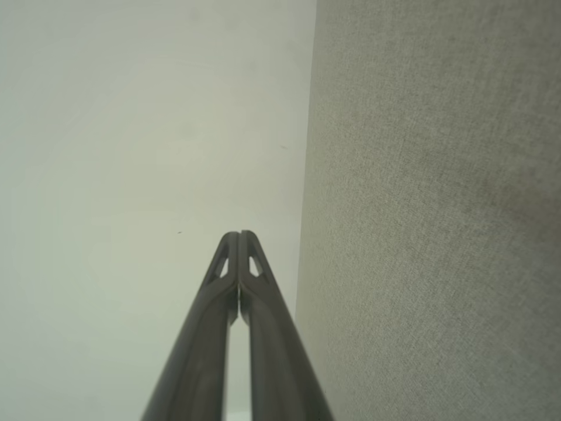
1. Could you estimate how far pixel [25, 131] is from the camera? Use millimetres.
363 mm
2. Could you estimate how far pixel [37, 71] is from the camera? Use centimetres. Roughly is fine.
35 cm
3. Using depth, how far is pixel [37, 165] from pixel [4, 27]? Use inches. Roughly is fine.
7 in
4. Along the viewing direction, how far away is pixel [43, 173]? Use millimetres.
379 mm
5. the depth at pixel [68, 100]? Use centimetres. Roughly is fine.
36 cm
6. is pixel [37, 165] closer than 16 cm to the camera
no
